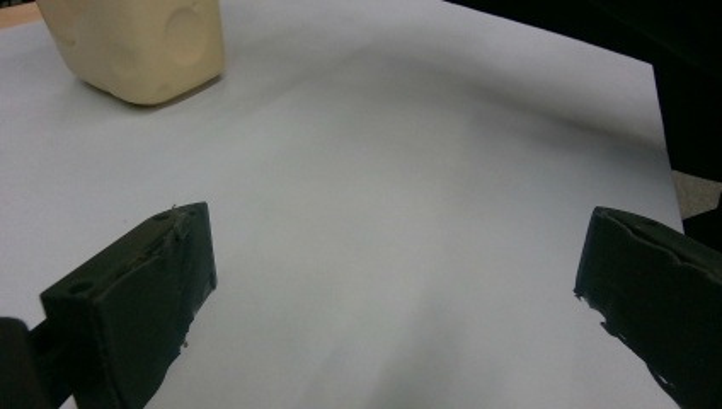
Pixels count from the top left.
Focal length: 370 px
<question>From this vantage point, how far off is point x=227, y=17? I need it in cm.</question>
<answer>The camera is 36cm from point x=227, y=17.</answer>
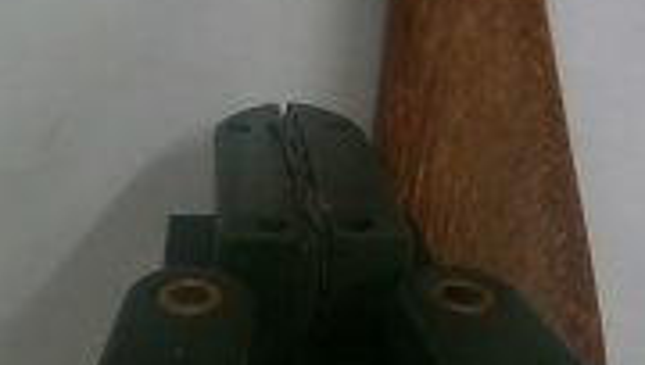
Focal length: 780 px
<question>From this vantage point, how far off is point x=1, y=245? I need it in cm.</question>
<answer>The camera is 11cm from point x=1, y=245.</answer>
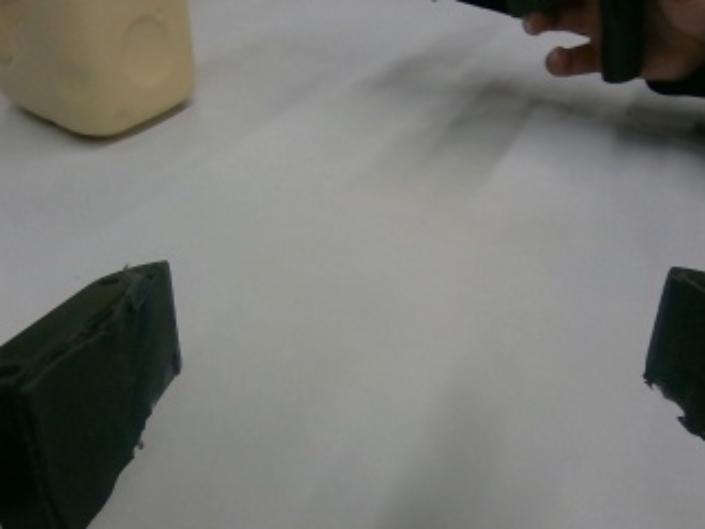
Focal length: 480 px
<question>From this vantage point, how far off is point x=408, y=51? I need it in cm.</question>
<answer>The camera is 39cm from point x=408, y=51.</answer>
